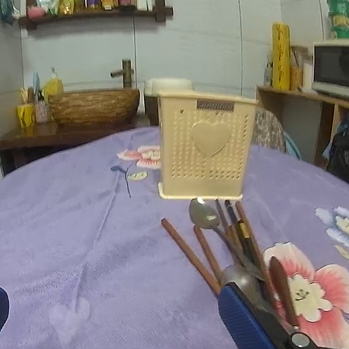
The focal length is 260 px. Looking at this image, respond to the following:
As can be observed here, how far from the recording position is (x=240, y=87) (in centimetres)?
142.2

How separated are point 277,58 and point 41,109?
1.219 meters

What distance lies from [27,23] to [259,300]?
4.740 ft

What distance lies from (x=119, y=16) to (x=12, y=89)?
658 millimetres

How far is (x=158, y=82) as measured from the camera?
876mm

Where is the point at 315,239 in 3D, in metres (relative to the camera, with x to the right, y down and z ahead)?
(0.200, 0.078, 0.312)

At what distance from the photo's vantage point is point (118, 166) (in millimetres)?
503

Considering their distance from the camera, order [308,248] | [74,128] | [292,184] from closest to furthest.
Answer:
[308,248] < [292,184] < [74,128]

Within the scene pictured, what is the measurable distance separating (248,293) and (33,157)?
37.81 inches

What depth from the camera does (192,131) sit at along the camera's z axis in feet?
1.167

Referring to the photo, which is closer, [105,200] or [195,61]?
[105,200]

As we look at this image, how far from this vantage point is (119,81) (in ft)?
4.193

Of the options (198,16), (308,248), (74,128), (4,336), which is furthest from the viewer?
(198,16)

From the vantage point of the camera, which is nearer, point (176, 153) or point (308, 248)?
point (308, 248)

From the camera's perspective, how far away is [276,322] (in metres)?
0.076

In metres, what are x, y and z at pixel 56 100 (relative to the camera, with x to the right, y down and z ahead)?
(-0.428, -0.297, 0.887)

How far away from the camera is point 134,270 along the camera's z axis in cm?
23.5

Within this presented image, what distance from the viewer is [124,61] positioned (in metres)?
1.165

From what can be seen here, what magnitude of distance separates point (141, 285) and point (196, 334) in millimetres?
70

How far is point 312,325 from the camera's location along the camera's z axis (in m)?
0.182

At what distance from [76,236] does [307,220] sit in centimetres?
33.1

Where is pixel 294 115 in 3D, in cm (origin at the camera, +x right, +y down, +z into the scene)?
(71.3, -35.3, 137.9)

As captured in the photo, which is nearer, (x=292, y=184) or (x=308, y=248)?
(x=308, y=248)
